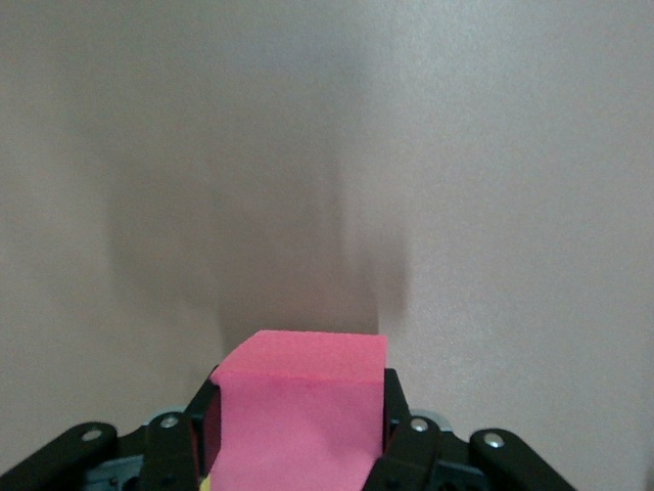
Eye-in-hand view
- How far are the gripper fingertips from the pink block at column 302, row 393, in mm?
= 35
